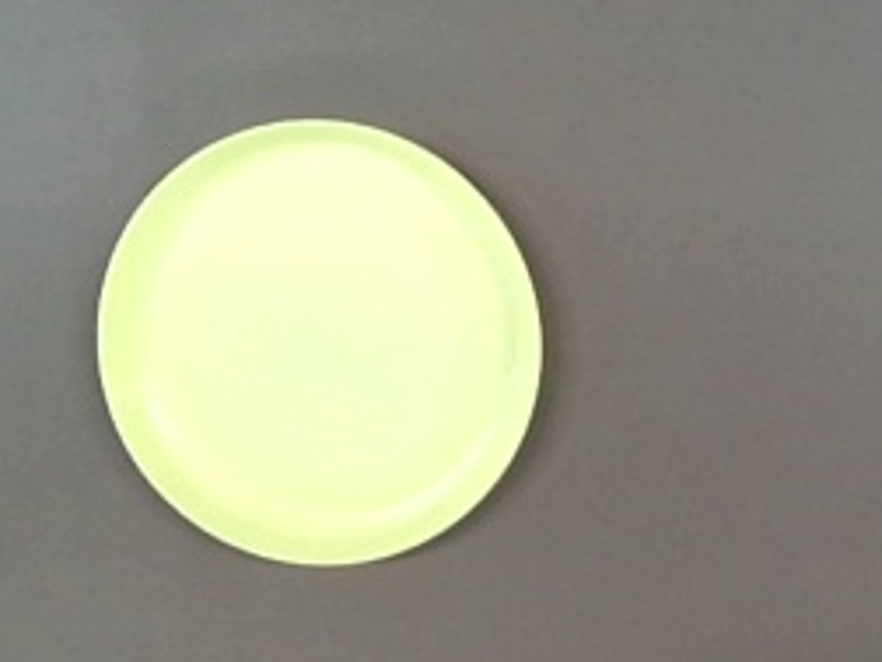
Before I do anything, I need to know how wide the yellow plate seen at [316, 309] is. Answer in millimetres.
185mm.

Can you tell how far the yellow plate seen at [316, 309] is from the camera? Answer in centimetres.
57.4cm.

